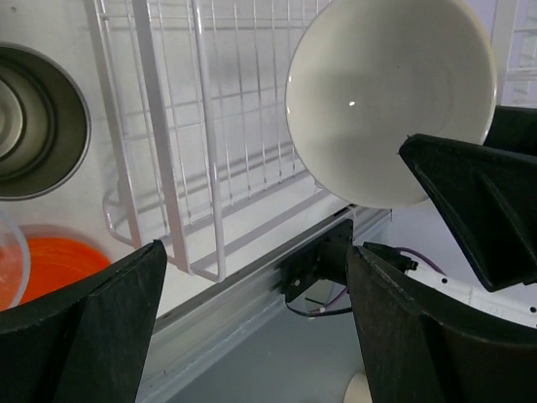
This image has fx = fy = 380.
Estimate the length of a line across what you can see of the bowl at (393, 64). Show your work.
True size ≈ 11.6 cm
Opposite edges: (308, 168), (470, 9)
Size in the image = √((470 − 308)² + (168 − 9)²) = 227 px
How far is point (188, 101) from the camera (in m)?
0.37
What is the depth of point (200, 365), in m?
0.45
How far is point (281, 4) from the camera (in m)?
0.44
